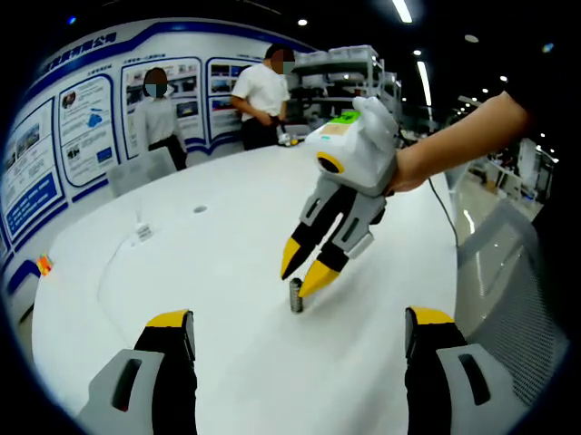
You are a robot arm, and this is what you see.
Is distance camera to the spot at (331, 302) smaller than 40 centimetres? yes
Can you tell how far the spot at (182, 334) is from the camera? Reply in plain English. The z-distance from the camera to the spot at (182, 334) is 6.7 centimetres.
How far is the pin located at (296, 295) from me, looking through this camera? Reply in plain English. Looking through the camera, the pin located at (296, 295) is about 20.8 centimetres away.
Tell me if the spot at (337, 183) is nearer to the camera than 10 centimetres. no
